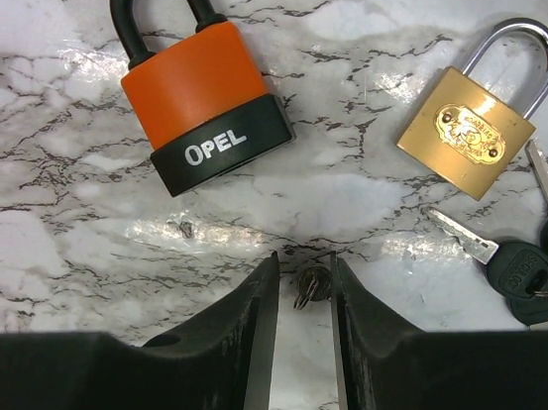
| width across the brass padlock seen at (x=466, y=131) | 3.6 cm |
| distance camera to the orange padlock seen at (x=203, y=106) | 11.8 cm |
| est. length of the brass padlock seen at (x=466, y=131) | 5.7 cm |
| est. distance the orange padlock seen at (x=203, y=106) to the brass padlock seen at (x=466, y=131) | 8.5 cm |
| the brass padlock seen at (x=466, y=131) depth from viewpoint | 12.9 cm |
